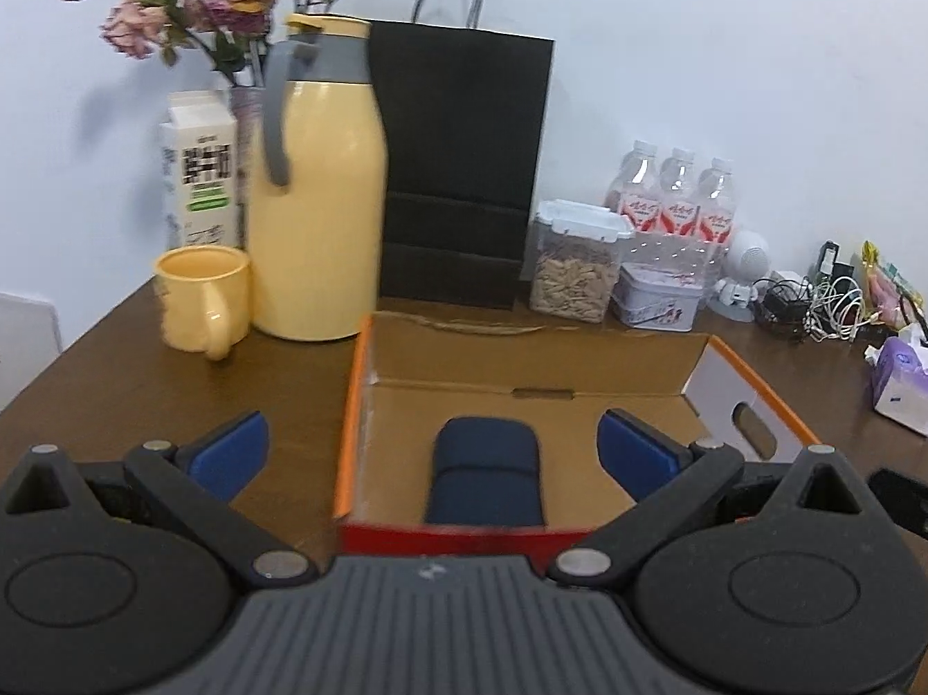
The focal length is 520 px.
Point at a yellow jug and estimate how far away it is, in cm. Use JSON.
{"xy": [320, 150], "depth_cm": 43.4}
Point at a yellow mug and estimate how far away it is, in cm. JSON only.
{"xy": [201, 284], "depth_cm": 42.3}
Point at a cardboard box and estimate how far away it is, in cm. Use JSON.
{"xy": [420, 372], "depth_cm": 44.2}
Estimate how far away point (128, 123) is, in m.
0.663
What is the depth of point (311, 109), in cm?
42.6
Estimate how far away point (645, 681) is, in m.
0.038
